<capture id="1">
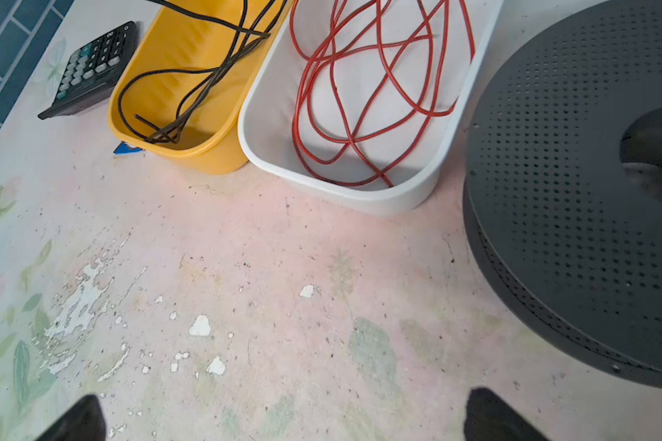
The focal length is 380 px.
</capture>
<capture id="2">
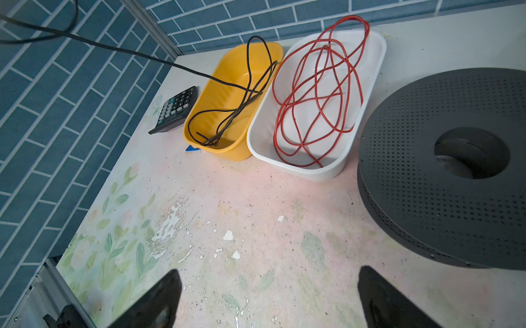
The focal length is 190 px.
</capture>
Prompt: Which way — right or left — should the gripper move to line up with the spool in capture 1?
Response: right

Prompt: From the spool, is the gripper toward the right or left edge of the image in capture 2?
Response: left

